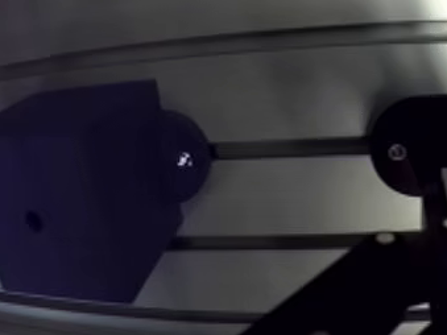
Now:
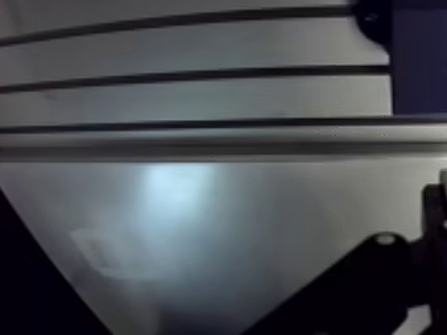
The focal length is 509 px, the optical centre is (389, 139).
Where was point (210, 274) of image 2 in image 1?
out of view
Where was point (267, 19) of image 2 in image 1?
out of view
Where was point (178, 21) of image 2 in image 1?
out of view
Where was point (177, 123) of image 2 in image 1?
out of view
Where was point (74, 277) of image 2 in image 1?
out of view
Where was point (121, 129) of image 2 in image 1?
out of view
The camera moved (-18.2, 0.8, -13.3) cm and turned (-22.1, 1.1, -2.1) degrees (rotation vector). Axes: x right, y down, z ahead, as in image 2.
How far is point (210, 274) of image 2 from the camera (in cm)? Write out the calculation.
Same point in image 1: out of view, so can't triangulate
Depth by eye ≈ 54.4 cm
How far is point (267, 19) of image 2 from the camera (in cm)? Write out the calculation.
Same point in image 1: out of view, so can't triangulate
Depth by eye ≈ 34.6 cm
